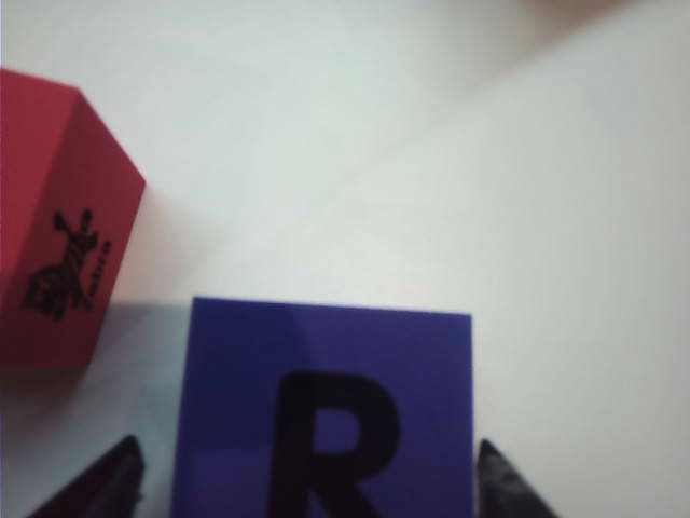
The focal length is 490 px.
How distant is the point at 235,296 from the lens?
135 mm

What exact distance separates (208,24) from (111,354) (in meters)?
0.10

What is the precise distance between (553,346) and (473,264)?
34mm

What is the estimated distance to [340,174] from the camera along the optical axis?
14.6 centimetres

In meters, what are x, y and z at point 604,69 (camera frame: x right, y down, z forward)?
(0.086, -0.066, 0.169)

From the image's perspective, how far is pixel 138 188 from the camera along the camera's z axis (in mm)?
131

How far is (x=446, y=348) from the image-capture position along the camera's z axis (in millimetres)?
89

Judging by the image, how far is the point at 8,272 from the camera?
80 mm

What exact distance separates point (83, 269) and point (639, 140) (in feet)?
0.56

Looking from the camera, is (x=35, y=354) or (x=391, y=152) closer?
(x=35, y=354)

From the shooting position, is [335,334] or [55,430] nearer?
[335,334]

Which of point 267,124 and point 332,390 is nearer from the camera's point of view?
point 332,390

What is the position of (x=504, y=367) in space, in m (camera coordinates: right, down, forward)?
(0.044, 0.031, 0.143)

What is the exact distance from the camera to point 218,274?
135 millimetres

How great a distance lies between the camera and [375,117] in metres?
0.15

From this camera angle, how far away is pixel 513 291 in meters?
0.15

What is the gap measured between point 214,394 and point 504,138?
4.77 inches
